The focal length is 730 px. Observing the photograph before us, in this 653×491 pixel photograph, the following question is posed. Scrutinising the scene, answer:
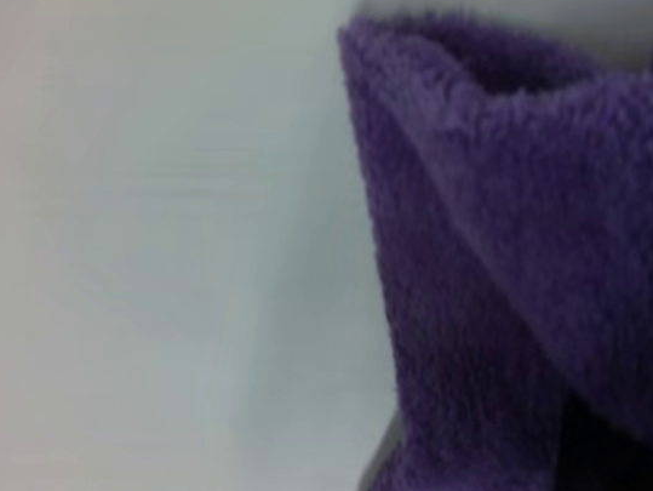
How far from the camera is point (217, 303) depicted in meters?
0.14

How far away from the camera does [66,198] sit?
134mm

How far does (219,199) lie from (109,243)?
0.02 m

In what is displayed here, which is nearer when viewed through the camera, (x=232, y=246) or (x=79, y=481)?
(x=232, y=246)

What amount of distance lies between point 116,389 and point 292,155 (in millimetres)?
59

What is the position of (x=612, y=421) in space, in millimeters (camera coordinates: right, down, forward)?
(43, 26, 110)

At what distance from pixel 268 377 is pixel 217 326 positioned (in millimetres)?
14

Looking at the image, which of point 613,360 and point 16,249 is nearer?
point 613,360

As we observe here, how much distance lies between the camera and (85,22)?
0.406ft

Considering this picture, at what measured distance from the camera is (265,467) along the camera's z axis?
5.68 inches

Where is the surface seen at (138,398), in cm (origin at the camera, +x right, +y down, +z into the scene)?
(-3.6, 3.0, 14.4)

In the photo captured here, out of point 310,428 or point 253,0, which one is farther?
point 310,428

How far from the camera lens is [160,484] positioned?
0.15 m

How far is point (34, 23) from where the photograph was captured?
12.5 centimetres

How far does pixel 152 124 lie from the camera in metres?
0.13

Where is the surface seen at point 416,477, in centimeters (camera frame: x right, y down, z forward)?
(1.6, 4.3, 13.5)

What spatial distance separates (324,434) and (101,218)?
0.06 m

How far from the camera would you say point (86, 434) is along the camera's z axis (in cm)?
14.8

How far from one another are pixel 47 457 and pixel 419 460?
0.07 meters

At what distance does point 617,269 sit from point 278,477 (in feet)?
0.25

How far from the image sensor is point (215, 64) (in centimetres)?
12.3
